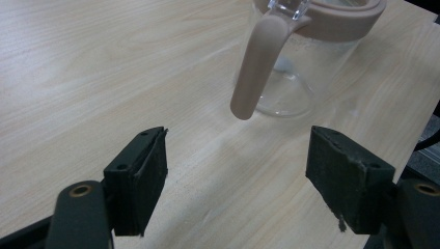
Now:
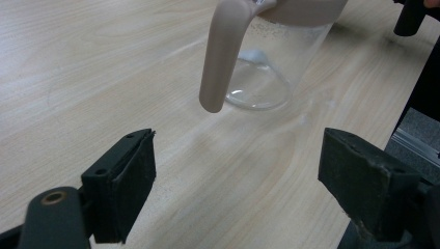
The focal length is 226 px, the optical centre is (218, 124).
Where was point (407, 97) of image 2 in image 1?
[432, 107]
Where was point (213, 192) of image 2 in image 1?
[241, 195]
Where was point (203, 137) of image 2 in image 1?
[231, 142]
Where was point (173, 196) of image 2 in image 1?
[205, 197]
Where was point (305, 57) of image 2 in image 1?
[333, 69]
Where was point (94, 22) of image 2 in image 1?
[128, 28]
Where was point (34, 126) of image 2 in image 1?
[78, 126]
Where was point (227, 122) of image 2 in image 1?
[254, 129]
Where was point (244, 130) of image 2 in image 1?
[269, 136]
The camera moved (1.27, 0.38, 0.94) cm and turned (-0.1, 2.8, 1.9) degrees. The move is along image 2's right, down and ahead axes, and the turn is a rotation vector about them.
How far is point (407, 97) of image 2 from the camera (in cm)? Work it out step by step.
Same point in image 1: (432, 107)
Lens distortion: small
With the camera's turn undone = (432, 107) rotated by (0.1, -2.8, -1.9) degrees = (411, 101)
Disparity in x = 411 - 407 = 4 px, too small to triangulate
Depth by eye ≈ 22.0 cm
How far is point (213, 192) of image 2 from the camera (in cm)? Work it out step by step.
Same point in image 1: (241, 195)
Lens distortion: small
With the camera's turn undone = (241, 195) rotated by (0.1, -2.8, -1.9) degrees = (232, 194)
Disparity in x = 232 - 213 = 19 px
Pixels from centre = 232 - 218 = 14 px
Depth = (focal length × move right - pixels from centre × move ahead) / disparity = (226 × 1.27 - 14 × 0.94) / 19 = (287.02 - 13.16) / 19 = 273.86 / 19 = 14.4 cm
